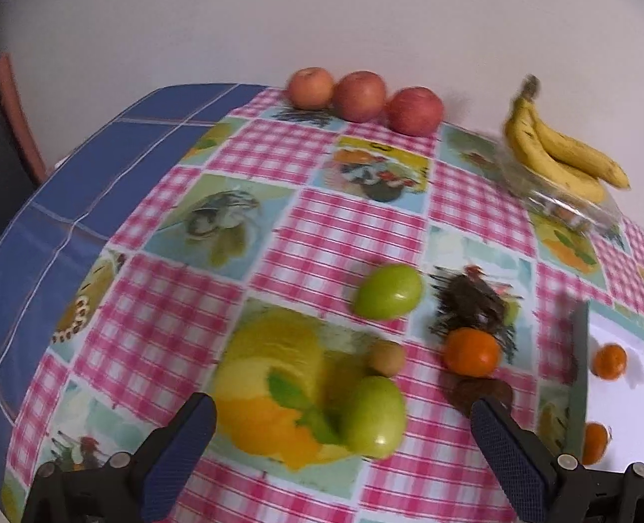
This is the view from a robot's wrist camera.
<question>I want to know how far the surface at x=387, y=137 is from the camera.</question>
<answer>The surface at x=387, y=137 is at a depth of 376 mm.</answer>
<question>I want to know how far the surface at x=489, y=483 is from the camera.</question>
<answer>The surface at x=489, y=483 is at a depth of 143 mm.</answer>
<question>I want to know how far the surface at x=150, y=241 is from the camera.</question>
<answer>The surface at x=150, y=241 is at a depth of 256 mm.</answer>
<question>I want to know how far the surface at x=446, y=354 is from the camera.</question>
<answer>The surface at x=446, y=354 is at a depth of 185 mm.</answer>
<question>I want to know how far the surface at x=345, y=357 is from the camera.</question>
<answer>The surface at x=345, y=357 is at a depth of 200 mm.</answer>
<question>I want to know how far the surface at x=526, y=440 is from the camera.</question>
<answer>The surface at x=526, y=440 is at a depth of 64 mm.</answer>
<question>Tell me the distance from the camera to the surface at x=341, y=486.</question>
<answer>From the lens, the surface at x=341, y=486 is about 147 mm away.</answer>
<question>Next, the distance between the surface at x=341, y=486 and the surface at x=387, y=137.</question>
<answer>The straight-line distance between the surface at x=341, y=486 and the surface at x=387, y=137 is 385 mm.</answer>
